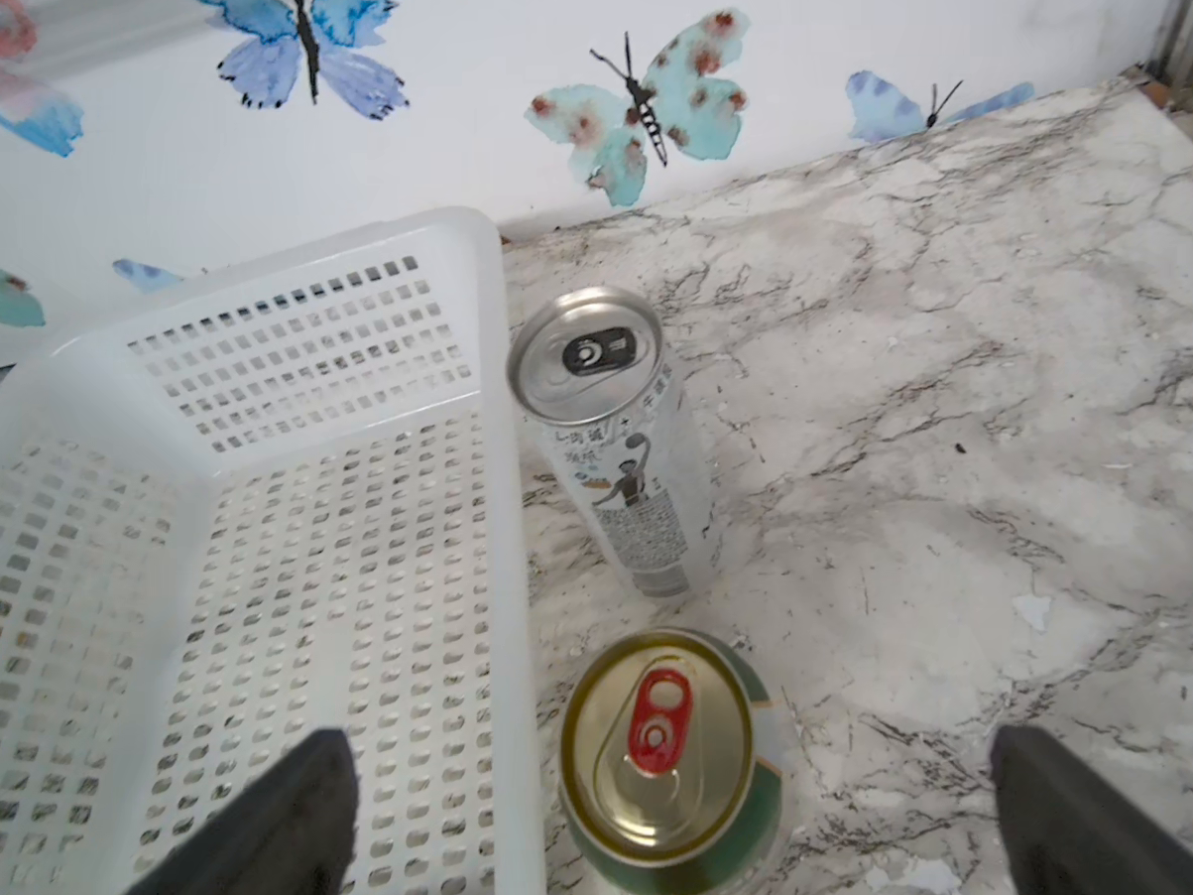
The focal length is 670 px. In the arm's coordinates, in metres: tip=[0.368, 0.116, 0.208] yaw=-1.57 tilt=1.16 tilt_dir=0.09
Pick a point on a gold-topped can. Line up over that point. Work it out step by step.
Gold-topped can: at (675, 722)
Going straight down, the gripper lands at: (731, 860)
Error right in the picture: about -0.013 m
Error up in the picture: about 0.029 m
Picture right, in the arm's axes = (cos(yaw), sin(yaw)) = (cos(-1.57), sin(-1.57)) = (0.001, -1.000)
Picture up, in the arm's axes = (-sin(yaw), cos(yaw)) = (1.000, 0.001)
Move = error right * picture right + error up * picture up = -0.013 * (0.001, -1.000) + 0.029 * (1.000, 0.001) = (0.029, 0.013) m
New position = tip + move = (0.368, 0.116) + (0.029, 0.013) = (0.397, 0.129) m
Distance to move = sqrt(0.029^2 + 0.013^2) = 0.032 m
Lined up before the move (within 0.02 m)? 0.032 >= 0.02, so no
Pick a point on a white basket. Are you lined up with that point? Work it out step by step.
White basket: at (219, 557)
Going straight down, the gripper lands at: (731, 860)
Error right in the picture: about -0.290 m
Error up in the picture: about 0.147 m
Picture right, in the arm's axes = (cos(yaw), sin(yaw)) = (cos(-1.57), sin(-1.57)) = (0.001, -1.000)
Picture up, in the arm's axes = (-sin(yaw), cos(yaw)) = (1.000, 0.001)
Move = error right * picture right + error up * picture up = -0.290 * (0.001, -1.000) + 0.147 * (1.000, 0.001) = (0.147, 0.290) m
New position = tip + move = (0.368, 0.116) + (0.147, 0.290) = (0.515, 0.406) m
Distance to move = sqrt(0.147^2 + 0.290^2) = 0.325 m
Lined up (within 0.02 m)? 0.325 >= 0.02, so no
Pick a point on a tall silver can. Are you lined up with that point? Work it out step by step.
Tall silver can: at (596, 387)
Going straight down, the gripper lands at: (731, 860)
Error right in the picture: about -0.032 m
Error up in the picture: about 0.115 m
Picture right, in the arm's axes = (cos(yaw), sin(yaw)) = (cos(-1.57), sin(-1.57)) = (0.001, -1.000)
Picture up, in the arm's axes = (-sin(yaw), cos(yaw)) = (1.000, 0.001)
Move = error right * picture right + error up * picture up = -0.032 * (0.001, -1.000) + 0.115 * (1.000, 0.001) = (0.115, 0.032) m
New position = tip + move = (0.368, 0.116) + (0.115, 0.032) = (0.483, 0.148) m
Distance to move = sqrt(0.115^2 + 0.032^2) = 0.119 m
Lined up (within 0.02 m)? 0.119 >= 0.02, so no
